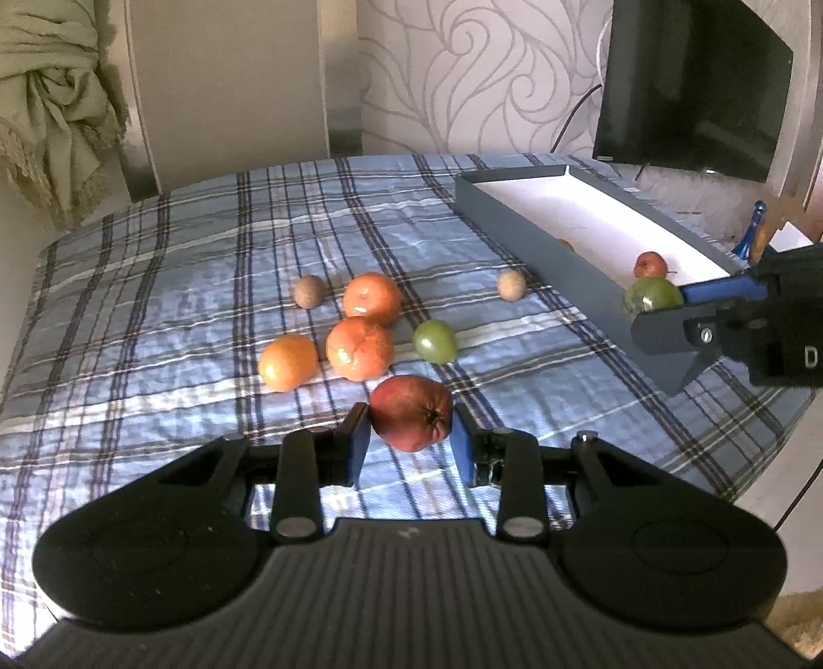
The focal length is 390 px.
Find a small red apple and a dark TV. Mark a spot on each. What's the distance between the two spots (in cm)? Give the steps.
Small red apple: pixel (410, 409), depth ≈ 13.8 cm
Dark TV: pixel (695, 91), depth ≈ 57.7 cm
Offset in the image plane ≈ 87.0 cm
Depth offset = 57.7 - 13.8 = 43.9 cm
Total distance = √(offset in the image plane² + depth offset²) = √(87.0² + 43.9²) = 97.4 cm
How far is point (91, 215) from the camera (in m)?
0.412
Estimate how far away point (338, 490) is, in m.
0.171
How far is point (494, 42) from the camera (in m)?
0.533
